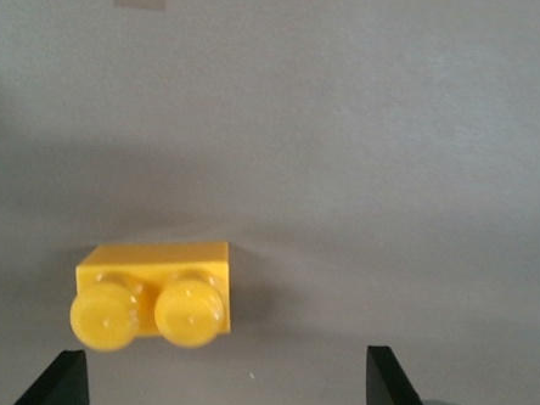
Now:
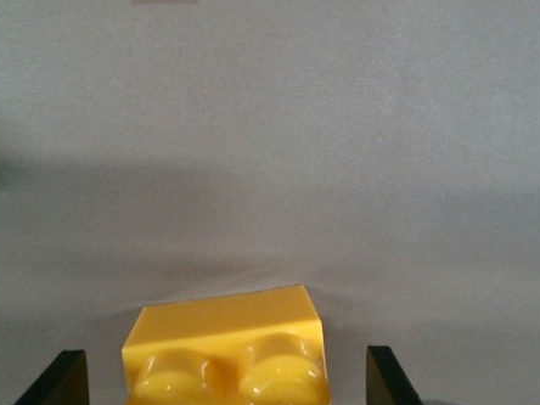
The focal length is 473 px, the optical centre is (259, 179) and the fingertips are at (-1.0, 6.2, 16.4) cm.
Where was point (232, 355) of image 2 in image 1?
[158, 280]
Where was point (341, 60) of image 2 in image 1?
[274, 68]
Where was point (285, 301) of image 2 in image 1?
[208, 248]
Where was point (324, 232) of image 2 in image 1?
[247, 202]
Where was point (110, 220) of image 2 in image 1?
[79, 174]
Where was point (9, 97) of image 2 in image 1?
[9, 69]
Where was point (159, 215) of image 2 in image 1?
[119, 174]
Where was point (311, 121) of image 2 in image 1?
[246, 113]
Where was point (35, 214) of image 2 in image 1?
[21, 163]
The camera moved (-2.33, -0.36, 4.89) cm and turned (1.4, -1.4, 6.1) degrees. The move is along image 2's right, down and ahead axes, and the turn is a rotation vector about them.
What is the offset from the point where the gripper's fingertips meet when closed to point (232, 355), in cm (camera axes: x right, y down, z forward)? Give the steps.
In image 1: (158, 280)
Lens distortion: small
Corrected for the turn = (158, 280) rotated by (-1.4, 1.4, -6.1) degrees = (181, 301)
Disparity in y = 301 - 355 = -54 px
Pixels from centre = 301 - 179 = 122 px
Depth = (focal length * move down - pixels from centre * move ahead) / disparity = (473 * (-0.36) - 122 * 4.89) / (-54) = (-170.28 - 596.58) / (-54) = -766.86 / (-54) = 14.2 cm
Right of the camera = (x - centre x) * depth / focal length = (232 - 259) * 14.2 / 473 = -0.8 cm
Down from the camera = (y - centre y) * depth / focal length = (355 - 179) * 14.2 / 473 = 5.3 cm
Offset = (right, down, depth) - fingertips = (-0.8, 5.3, 14.2) - (-1.0, 6.2, 16.4) = (0.2, -0.9, -2.2) cm
Would closing now pinch that exact spot? maybe
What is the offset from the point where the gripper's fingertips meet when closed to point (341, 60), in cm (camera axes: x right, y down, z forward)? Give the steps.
In image 1: (274, 68)
Lens distortion: small
Corrected for the turn = (274, 68) rotated by (-1.4, 1.4, -6.1) degrees = (274, 78)
Disparity in x = 274 - 341 = -67 px
Pixels from centre = 274 - 259 = 15 px
Depth = (focal length * move right - pixels from centre * move ahead) / disparity = (473 * (-2.33) - 15 * 4.89) / (-67) = (-1102.09 - 73.35) / (-67) = -1175.44 / (-67) = 17.5 cm
Right of the camera = (x - centre x) * depth / focal length = (341 - 259) * 17.5 / 473 = 3.0 cm
Down from the camera = (y - centre y) * depth / focal length = (60 - 179) * 17.5 / 473 = -4.4 cm
Offset = (right, down, depth) - fingertips = (3.0, -4.4, 17.5) - (-1.0, 6.2, 16.4) = (4.0, -10.6, 1.1) cm
Would closing now pinch that exact spot? no
